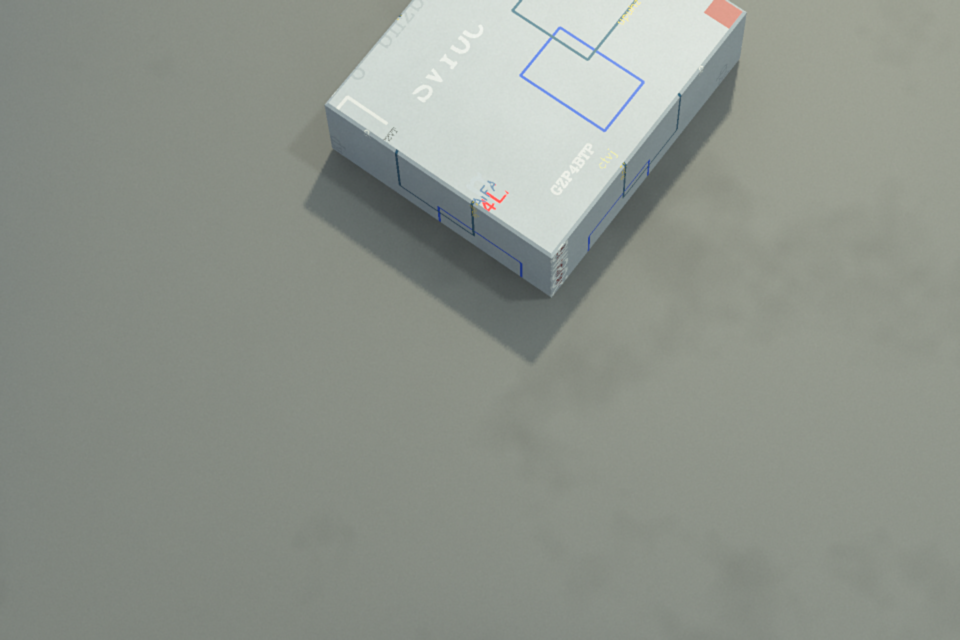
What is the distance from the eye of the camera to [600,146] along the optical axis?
69.1 cm

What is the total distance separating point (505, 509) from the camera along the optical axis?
2.251 ft

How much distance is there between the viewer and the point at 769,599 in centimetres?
67.6

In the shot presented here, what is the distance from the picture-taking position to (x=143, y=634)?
2.220ft

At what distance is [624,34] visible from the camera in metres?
0.702

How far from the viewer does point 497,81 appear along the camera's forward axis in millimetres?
698

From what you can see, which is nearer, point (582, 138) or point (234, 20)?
point (582, 138)

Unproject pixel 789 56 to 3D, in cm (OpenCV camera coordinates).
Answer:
(8.3, -7.1, 73.0)

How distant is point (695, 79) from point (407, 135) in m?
0.076

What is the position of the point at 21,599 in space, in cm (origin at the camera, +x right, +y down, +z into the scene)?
(-11.5, 7.0, 68.0)

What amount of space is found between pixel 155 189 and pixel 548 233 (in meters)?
0.111

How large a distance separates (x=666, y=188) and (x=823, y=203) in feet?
0.136

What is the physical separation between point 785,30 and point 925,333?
94 millimetres

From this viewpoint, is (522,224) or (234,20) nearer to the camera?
(522,224)

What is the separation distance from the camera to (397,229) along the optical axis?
0.714 metres

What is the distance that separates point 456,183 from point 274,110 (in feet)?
0.219

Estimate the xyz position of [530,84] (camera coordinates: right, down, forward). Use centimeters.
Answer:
(1.3, -6.0, 69.8)

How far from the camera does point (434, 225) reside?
2.345 feet

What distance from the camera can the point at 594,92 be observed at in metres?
0.696
